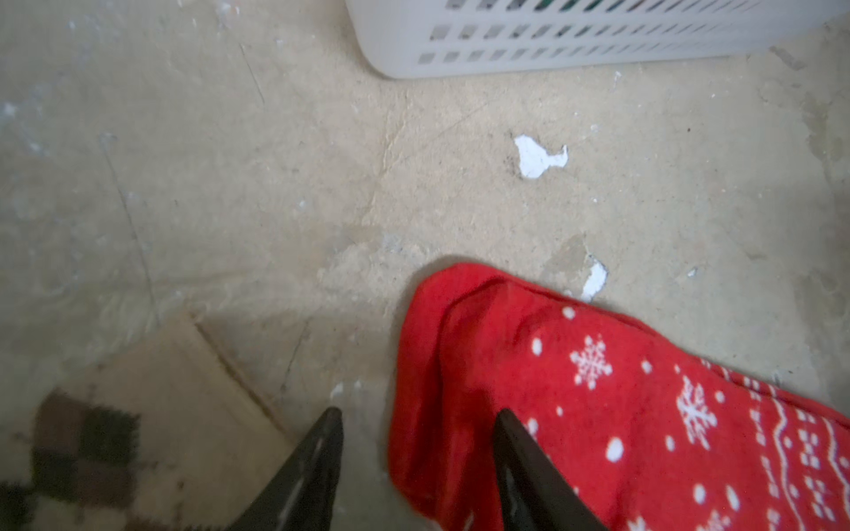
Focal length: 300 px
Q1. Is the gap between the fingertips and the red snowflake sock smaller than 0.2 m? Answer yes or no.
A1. Yes

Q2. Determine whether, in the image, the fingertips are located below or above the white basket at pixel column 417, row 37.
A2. Below

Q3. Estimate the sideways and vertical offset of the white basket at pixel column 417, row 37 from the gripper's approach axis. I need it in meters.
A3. Left by 0.002 m and up by 0.106 m

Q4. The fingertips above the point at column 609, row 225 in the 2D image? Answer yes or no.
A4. No

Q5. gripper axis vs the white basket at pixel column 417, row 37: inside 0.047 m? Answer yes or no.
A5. No

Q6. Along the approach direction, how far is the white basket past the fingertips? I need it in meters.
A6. 0.061 m

